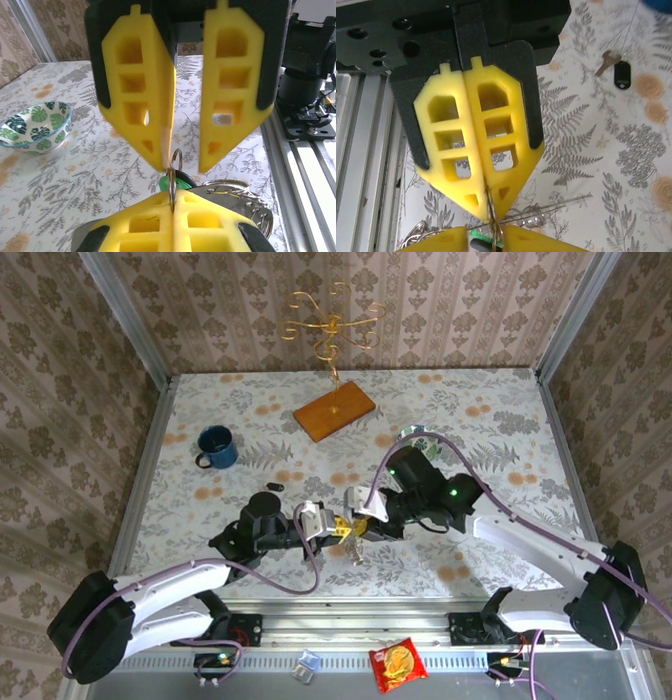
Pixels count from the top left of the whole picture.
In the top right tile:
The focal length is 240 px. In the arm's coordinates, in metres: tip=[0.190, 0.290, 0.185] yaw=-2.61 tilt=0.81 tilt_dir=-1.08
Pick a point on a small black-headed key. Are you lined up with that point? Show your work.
Small black-headed key: at (620, 75)
Where the gripper would land, going straight down: (479, 238)
Offset right in the image ≈ 0.199 m
Offset up in the image ≈ 0.206 m
Image right, in the arm's axes = (cos(yaw), sin(yaw)) = (cos(-2.61), sin(-2.61)) = (-0.862, -0.507)
Image up, in the arm's axes = (-sin(yaw), cos(yaw)) = (0.507, -0.862)
Move = offset right · image right + offset up · image up = 0.199 · (-0.862, -0.507) + 0.206 · (0.507, -0.862) = (-0.067, -0.278) m
New position = tip + move = (0.190, 0.290) + (-0.067, -0.278) = (0.123, 0.012) m
Distance to move = √((-0.067)² + (-0.278)²) = 0.286 m
Lined up (within 0.02 m)? 0.286 ≥ 0.02, so no
